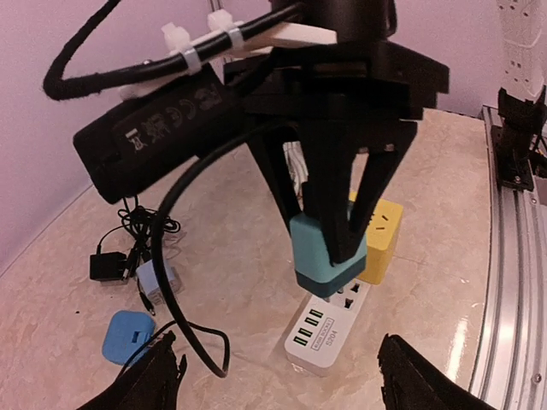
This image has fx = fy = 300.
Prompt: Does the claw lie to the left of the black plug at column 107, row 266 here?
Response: no

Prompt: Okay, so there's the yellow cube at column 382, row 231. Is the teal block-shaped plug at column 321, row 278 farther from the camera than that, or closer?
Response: closer

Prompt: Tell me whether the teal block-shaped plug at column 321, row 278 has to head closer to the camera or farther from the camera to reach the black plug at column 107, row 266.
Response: farther

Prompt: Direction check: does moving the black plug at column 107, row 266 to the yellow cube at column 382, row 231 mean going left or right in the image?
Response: right

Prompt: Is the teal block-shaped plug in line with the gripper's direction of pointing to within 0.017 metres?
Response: no

